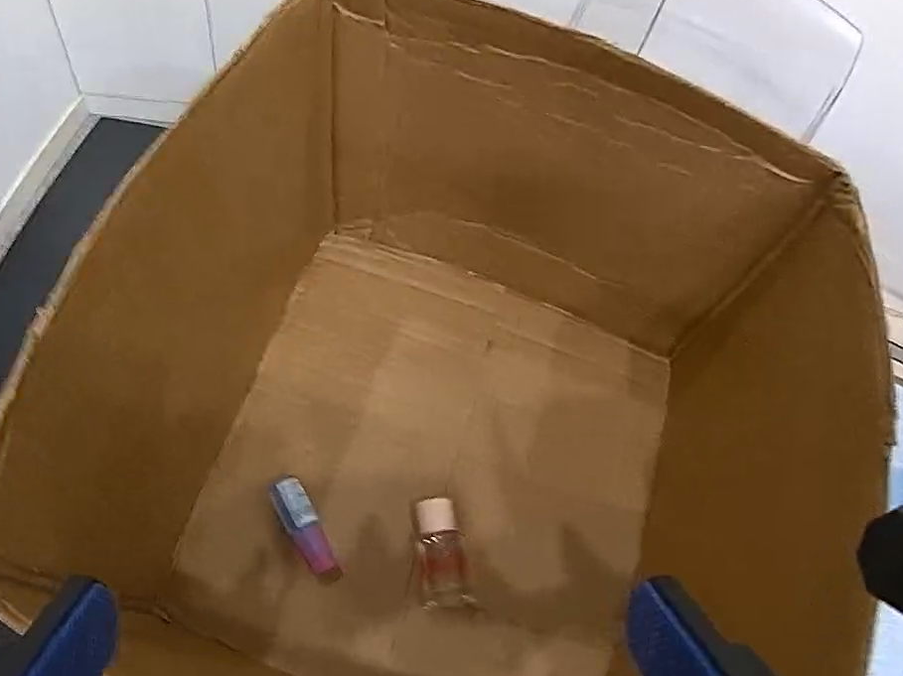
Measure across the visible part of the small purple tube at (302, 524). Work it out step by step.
True size ≈ 6.3 cm
Edge pixels: (279, 479), (330, 580)
Size in the image = √((330 - 279)² + (580 - 479)²) = 113 px
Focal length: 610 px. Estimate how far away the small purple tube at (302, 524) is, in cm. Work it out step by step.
Depth = focal length × true size / size in the image = 610 × 6.3 / 113 = 34.0 cm
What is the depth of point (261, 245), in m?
0.309
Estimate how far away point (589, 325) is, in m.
0.402
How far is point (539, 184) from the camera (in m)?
0.321
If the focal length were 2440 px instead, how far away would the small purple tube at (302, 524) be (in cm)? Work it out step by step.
Depth = focal length × true size / size in the image = 2440 × 6.3 / 113 = 136.0 cm
